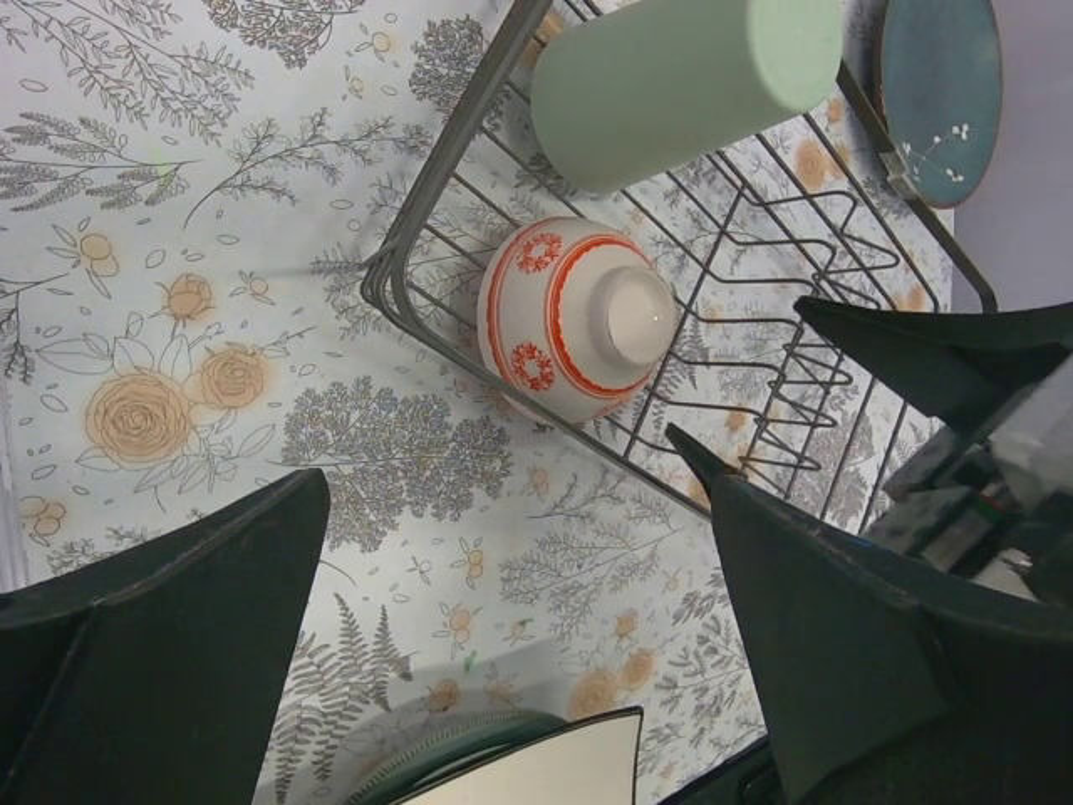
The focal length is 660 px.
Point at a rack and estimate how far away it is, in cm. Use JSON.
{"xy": [731, 225], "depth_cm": 47.2}
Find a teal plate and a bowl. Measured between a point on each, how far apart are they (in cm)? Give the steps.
Teal plate: pixel (941, 57), depth: about 58.4 cm
Bowl: pixel (575, 309), depth: about 31.1 cm
Difference across the image: about 44.2 cm
Depth difference = 58.4 - 31.1 = 27.3 cm
Distance = sqrt(difference across the image^2 + depth difference^2) = sqrt(44.2^2 + 27.3^2) = 52.0 cm
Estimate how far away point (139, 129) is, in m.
0.268
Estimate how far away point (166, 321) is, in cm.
28.1
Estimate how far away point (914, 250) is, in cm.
61.5
